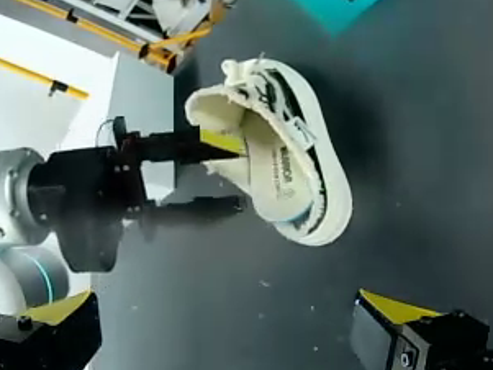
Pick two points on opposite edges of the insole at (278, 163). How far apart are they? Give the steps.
Actual span ≈ 4.9 cm
Edge pixels: (249, 171), (296, 159)
Span in pixels = √((296 − 249)² + (171 − 159)²) = 49 px
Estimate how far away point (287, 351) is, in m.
0.32
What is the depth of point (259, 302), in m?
0.38
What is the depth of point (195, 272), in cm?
48.2
